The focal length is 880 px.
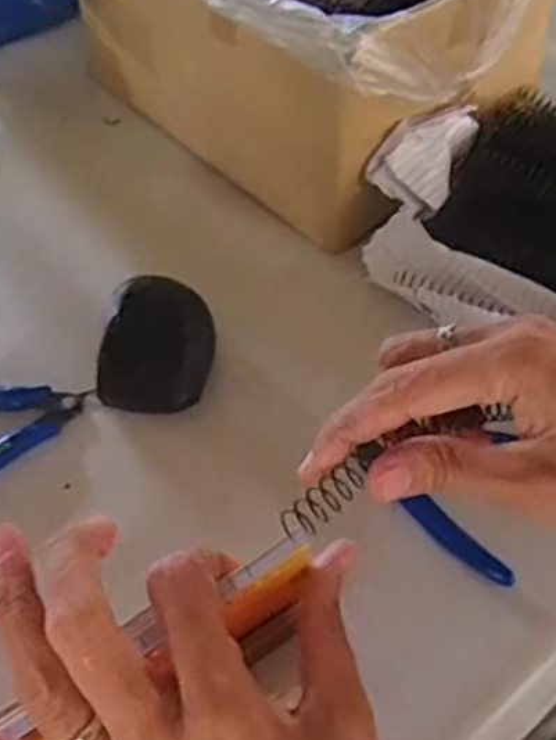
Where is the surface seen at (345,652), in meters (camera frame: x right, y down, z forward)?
(0.022, 0.092, 0.291)

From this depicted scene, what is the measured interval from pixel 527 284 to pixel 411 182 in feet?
0.31

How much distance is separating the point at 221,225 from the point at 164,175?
6.4cm

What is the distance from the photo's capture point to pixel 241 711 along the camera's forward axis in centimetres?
25.1

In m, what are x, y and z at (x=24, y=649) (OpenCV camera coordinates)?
(-0.070, 0.078, 0.251)

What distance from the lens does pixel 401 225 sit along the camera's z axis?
54.1cm

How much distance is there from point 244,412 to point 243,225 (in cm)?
14.6

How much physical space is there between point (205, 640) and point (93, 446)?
24.8 centimetres

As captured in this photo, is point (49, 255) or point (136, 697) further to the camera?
point (49, 255)

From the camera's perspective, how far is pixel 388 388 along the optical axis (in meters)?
0.28

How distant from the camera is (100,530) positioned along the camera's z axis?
276 millimetres

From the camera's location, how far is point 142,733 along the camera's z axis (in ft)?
0.81

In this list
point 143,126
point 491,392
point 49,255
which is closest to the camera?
point 491,392

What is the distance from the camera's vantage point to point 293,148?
1.700 feet

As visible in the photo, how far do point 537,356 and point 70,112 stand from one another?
19.42 inches

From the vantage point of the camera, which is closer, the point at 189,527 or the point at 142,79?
the point at 189,527

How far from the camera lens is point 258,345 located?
52.9 cm

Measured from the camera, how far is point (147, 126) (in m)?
0.65

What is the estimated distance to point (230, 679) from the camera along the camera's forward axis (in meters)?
0.25

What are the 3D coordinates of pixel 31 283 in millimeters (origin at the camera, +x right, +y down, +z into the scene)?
(-157, -55, 567)

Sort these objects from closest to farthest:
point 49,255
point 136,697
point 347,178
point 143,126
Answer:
point 136,697
point 347,178
point 49,255
point 143,126

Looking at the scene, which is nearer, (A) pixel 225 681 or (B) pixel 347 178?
(A) pixel 225 681

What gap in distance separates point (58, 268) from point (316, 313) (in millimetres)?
172
